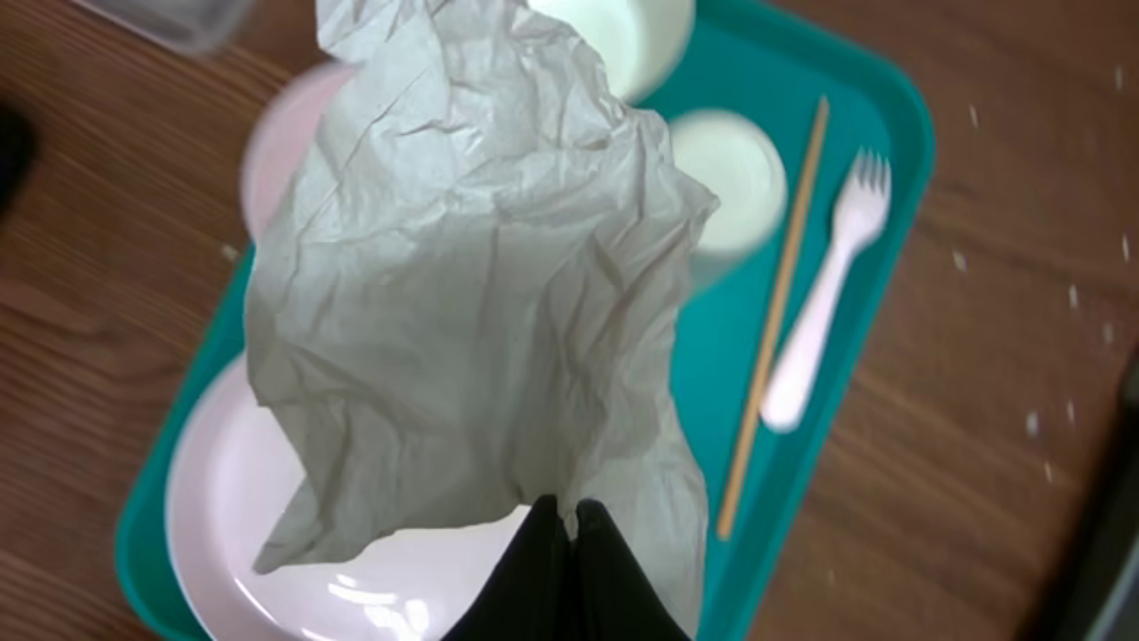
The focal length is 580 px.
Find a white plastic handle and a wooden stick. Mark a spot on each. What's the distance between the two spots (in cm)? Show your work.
White plastic handle: at (796, 365), depth ≈ 30.2 cm
Wooden stick: at (785, 275), depth ≈ 30.4 cm
Difference in the image plane ≈ 4.8 cm
Depth difference = 30.4 − 30.2 = 0.2 cm
Straight-line distance = √(difference in the image plane² + depth difference²) = √(4.8² + 0.2²) = 4.8 cm
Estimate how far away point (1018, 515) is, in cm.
31.5
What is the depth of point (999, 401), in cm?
31.7
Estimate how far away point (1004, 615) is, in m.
0.312
